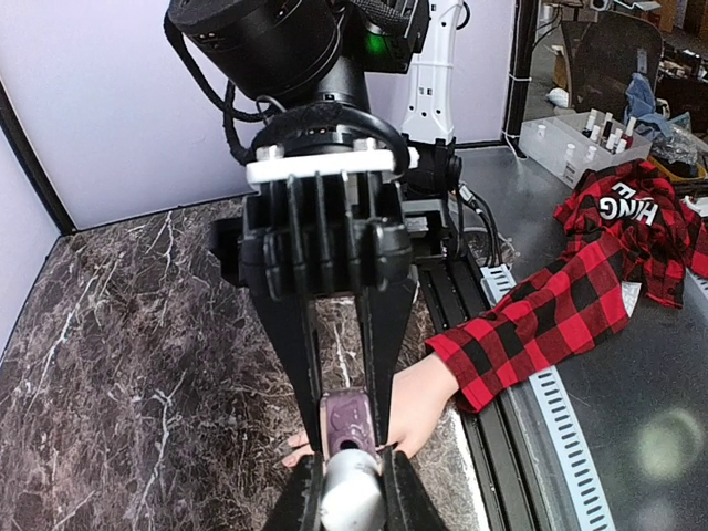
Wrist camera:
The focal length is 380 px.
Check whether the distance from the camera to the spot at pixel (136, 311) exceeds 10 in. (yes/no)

yes

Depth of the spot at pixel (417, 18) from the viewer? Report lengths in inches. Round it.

7 in

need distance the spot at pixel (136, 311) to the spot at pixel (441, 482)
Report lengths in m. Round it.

0.47 m

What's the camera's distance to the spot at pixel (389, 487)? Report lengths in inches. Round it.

3 in

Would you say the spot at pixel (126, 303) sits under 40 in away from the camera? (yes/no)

yes

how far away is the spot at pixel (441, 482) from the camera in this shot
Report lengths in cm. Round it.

32 cm

